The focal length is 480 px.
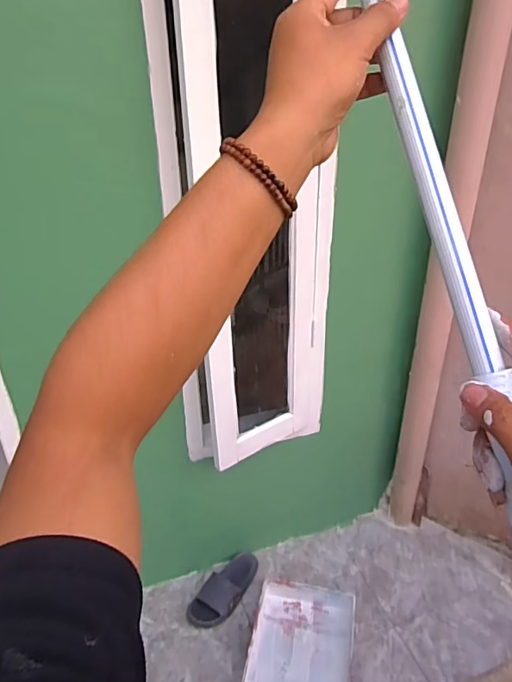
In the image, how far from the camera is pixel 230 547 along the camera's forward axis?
1.597m

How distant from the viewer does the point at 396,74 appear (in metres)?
0.327

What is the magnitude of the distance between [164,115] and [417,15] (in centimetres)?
57.3

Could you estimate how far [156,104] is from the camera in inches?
37.31

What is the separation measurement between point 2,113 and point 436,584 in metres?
1.685

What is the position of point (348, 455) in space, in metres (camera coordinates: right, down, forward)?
(0.328, 0.404, 1.705)

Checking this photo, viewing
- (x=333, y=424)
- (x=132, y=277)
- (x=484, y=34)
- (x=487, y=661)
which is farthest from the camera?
(x=333, y=424)

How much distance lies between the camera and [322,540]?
5.435 ft

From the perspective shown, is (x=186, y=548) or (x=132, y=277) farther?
(x=186, y=548)

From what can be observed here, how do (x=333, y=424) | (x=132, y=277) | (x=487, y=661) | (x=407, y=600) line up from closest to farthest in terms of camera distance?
1. (x=132, y=277)
2. (x=487, y=661)
3. (x=407, y=600)
4. (x=333, y=424)

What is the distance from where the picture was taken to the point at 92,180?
0.988 meters

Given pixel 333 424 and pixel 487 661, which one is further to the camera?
pixel 333 424

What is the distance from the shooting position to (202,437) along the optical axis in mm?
1351

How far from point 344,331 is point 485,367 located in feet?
4.432

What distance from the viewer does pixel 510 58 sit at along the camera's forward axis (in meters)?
1.100

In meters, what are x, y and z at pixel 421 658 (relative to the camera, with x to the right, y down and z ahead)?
(0.454, 0.869, 1.318)

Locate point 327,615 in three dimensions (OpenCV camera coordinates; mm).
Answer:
(211, 806, 1414)

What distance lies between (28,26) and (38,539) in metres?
0.933

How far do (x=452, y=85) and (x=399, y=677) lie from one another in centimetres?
148.8

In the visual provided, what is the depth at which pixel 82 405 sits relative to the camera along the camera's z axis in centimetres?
27.8

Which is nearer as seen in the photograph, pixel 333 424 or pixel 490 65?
pixel 490 65

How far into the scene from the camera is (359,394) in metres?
1.674

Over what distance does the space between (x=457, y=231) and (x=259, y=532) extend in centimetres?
150.6
